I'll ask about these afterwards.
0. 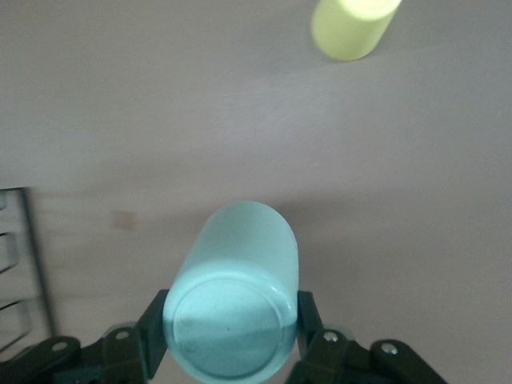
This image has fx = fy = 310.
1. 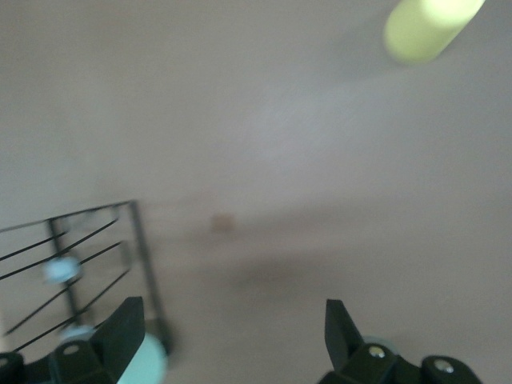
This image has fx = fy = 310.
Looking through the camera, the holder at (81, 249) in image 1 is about 444 mm away.
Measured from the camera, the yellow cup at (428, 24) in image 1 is 316 mm away.
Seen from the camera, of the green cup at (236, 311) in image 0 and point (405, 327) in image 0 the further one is point (405, 327) in image 0.
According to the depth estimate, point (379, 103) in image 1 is 376 mm from the camera.
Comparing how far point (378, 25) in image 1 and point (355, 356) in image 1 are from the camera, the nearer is point (355, 356) in image 1.
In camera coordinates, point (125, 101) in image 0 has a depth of 353 mm.
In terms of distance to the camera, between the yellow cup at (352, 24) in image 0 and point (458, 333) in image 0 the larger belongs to point (458, 333) in image 0.
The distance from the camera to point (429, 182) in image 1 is 378 mm.
